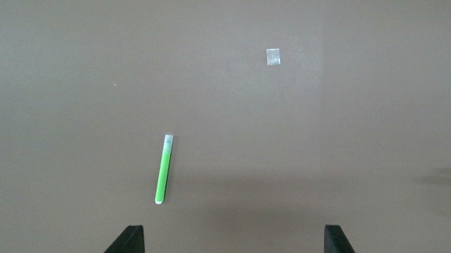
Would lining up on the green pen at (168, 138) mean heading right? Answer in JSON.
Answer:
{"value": false}
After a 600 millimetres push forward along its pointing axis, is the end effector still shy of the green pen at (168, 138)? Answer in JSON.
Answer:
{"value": false}
